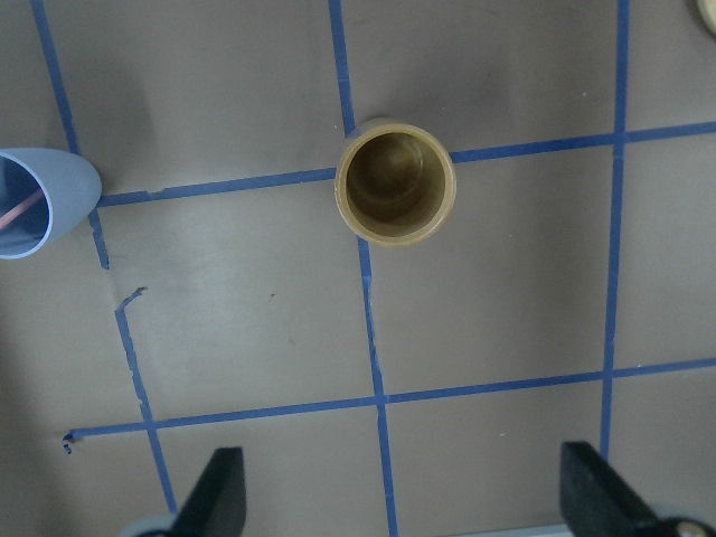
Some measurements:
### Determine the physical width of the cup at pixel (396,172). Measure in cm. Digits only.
8.0

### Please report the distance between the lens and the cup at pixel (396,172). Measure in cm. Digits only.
46.2

